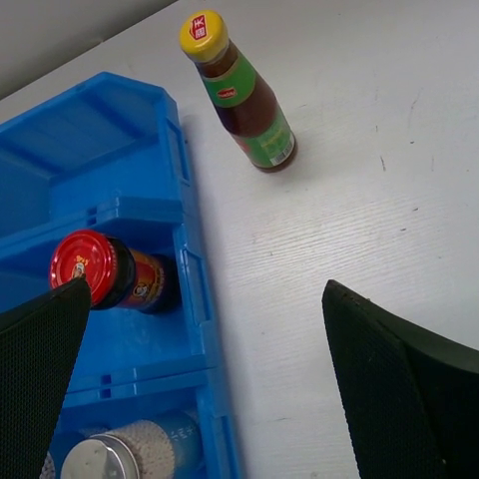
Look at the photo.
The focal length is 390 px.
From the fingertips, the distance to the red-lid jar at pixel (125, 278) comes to 19.4 cm.
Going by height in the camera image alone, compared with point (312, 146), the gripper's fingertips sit lower.
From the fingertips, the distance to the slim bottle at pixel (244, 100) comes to 20.7 cm.
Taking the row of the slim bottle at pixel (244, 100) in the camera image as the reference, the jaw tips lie below it.
